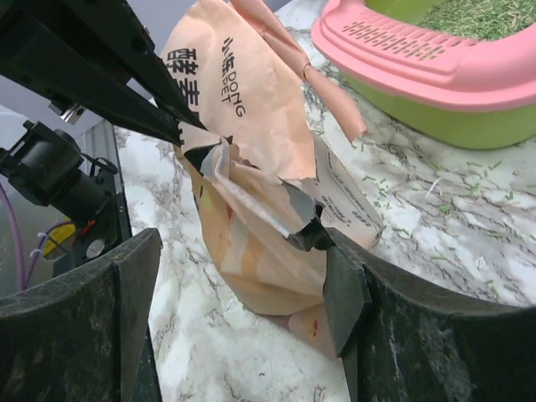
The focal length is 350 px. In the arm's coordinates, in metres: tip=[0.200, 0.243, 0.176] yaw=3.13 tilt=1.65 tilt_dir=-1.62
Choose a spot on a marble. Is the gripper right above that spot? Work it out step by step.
Marble: at (456, 207)
Going straight down, the gripper lands at: (335, 356)
Gap right in the picture ≈ 0.123 m
Gap up in the picture ≈ 0.096 m
Picture right, in the arm's axes = (cos(yaw), sin(yaw)) = (cos(3.13), sin(3.13)) = (-1.000, 0.012)
Picture up, in the arm's axes = (-sin(yaw), cos(yaw)) = (-0.012, -1.000)
Move = gap right × picture right + gap up × picture up = 0.123 × (-1.000, 0.012) + 0.096 × (-0.012, -1.000) = (-0.124, -0.095) m
New position = tip + move = (0.200, 0.243) + (-0.124, -0.095) = (0.076, 0.148) m
Length of the move = √((-0.124)² + (-0.095)²) = 0.156 m
Lined up (within 0.02 m)? 0.156 ≥ 0.02, so no
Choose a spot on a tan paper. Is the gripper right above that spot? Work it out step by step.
Tan paper: at (245, 0)
Going straight down, the gripper lands at: (335, 356)
Gap right in the picture ≈ 0.021 m (measured in the arm's xy plane; from this camera angle, the point appears left of the landing spot)
Gap up in the picture ≈ 0.169 m
Picture right, in the arm's axes = (cos(yaw), sin(yaw)) = (cos(3.13), sin(3.13)) = (-1.000, 0.012)
Picture up, in the arm's axes = (-sin(yaw), cos(yaw)) = (-0.012, -1.000)
Move = gap right × picture right + gap up × picture up = 0.021 × (-1.000, 0.012) + 0.169 × (-0.012, -1.000) = (-0.023, -0.169) m
New position = tip + move = (0.200, 0.243) + (-0.023, -0.169) = (0.177, 0.074) m
Length of the move = √((-0.023)² + (-0.169)²) = 0.171 m
Lined up (within 0.02 m)? 0.171 ≥ 0.02, so no
